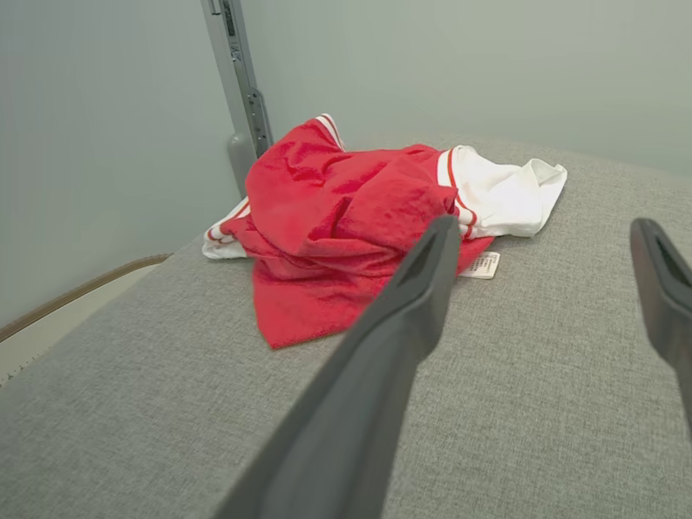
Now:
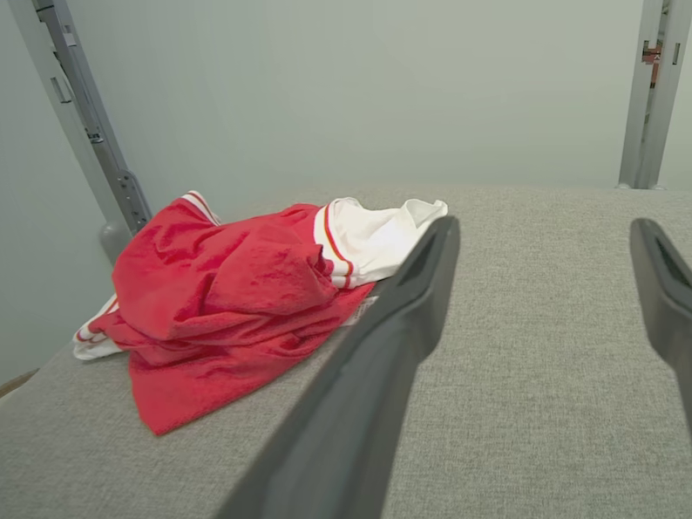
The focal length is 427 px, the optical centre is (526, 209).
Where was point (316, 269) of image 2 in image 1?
[449, 212]
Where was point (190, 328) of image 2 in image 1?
[321, 248]
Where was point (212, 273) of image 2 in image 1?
[348, 197]
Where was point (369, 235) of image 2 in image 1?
[489, 188]
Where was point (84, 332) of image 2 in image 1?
[215, 232]
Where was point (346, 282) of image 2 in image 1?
[468, 231]
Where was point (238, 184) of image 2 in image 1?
[349, 118]
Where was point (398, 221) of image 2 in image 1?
[520, 178]
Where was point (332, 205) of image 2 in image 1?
[455, 151]
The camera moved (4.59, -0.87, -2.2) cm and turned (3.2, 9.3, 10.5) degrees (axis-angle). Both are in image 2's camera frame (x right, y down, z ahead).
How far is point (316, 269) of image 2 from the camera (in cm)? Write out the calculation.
Same point in image 1: (449, 212)
Lens distortion: small
Without the rotation = (449, 212) rotated by (-3.2, -9.3, -10.5) degrees = (379, 258)
Shift in x = 379 - 316 = 63 px
Pixels from centre = 379 - 526 = -147 px
Depth = (focal length · move right - pixels from centre · move ahead) / shift = (427 · 4.59 - (-147) · (-2.2)) / 63 = (1959.93 - 323.4) / 63 = 1636.53 / 63 = 26.0 cm
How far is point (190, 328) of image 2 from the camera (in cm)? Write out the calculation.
Same point in image 1: (321, 248)
Lens distortion: too large to triangulate
Depth by eye ≈ 22.6 cm
